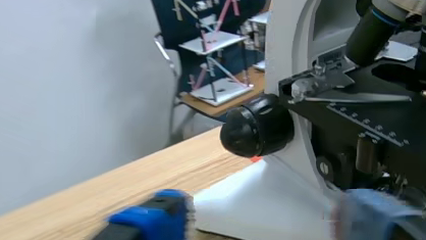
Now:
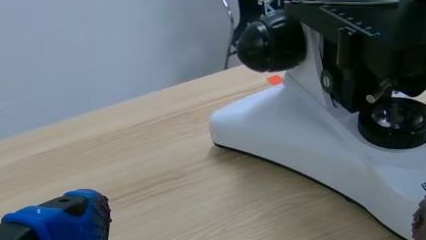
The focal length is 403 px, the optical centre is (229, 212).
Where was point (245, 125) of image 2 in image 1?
[232, 210]
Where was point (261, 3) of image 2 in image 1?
[201, 55]
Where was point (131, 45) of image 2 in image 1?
[72, 103]
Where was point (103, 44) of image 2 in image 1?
[41, 105]
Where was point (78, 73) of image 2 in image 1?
[17, 136]
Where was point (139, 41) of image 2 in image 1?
[79, 99]
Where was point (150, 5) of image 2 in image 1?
[89, 62]
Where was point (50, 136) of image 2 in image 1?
[3, 231]
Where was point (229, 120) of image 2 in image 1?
[214, 205]
